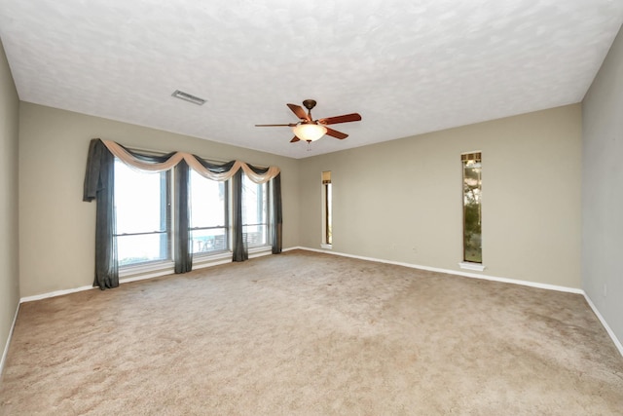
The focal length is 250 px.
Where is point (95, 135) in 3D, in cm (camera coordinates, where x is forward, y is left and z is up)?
(387, 332, 111)

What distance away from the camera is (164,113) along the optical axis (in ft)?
12.5

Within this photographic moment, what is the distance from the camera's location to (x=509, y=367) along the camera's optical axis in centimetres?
195

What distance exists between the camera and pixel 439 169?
4734mm

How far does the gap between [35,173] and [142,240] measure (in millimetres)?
1644

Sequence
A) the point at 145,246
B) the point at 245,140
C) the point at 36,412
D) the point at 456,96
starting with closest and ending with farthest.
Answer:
the point at 36,412 → the point at 456,96 → the point at 145,246 → the point at 245,140

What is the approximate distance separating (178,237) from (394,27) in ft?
15.1

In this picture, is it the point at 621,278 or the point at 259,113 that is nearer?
the point at 621,278

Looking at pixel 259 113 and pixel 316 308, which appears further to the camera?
pixel 259 113

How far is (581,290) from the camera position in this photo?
137 inches

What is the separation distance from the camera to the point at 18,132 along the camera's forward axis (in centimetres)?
327

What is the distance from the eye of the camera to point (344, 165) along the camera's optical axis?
6219 millimetres

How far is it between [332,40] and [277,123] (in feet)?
7.11

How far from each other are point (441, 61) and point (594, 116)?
208 cm

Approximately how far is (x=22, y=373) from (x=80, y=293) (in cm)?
204

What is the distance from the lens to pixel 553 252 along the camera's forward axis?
369cm

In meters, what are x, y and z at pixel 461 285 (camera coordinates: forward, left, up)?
(3.88, -2.32, -1.20)

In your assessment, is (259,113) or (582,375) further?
(259,113)

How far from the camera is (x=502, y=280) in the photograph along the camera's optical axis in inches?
161

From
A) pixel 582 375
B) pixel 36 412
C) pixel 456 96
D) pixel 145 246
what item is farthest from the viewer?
pixel 145 246

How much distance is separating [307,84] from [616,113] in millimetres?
2925

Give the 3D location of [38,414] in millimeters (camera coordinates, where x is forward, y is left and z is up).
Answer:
(1530, 1660, -1255)

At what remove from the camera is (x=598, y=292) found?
9.20 ft
